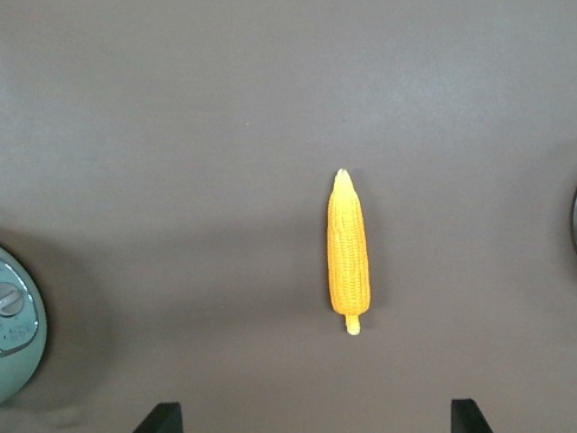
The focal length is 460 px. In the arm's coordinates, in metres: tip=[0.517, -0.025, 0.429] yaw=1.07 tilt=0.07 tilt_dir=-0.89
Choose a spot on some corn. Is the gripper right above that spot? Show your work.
Corn: at (348, 251)
Spot straight below the gripper: (344, 231)
Error right in the picture ≈ 0.005 m
Error up in the picture ≈ -0.024 m
Picture right, in the arm's axes = (cos(yaw), sin(yaw)) = (cos(1.07), sin(1.07)) = (0.480, 0.877)
Picture up, in the arm's axes = (-sin(yaw), cos(yaw)) = (-0.877, 0.480)
Move = error right × picture right + error up × picture up = 0.005 × (0.480, 0.877) + (-0.024) × (-0.877, 0.480) = (0.023, -0.007) m
Goal = tip + move = (0.517, -0.025) + (0.023, -0.007) = (0.540, -0.032) m
Distance to move = √(0.023² + (-0.007)²) = 0.024 m
Lined up (within 0.02 m)? 0.024 ≥ 0.02, so no
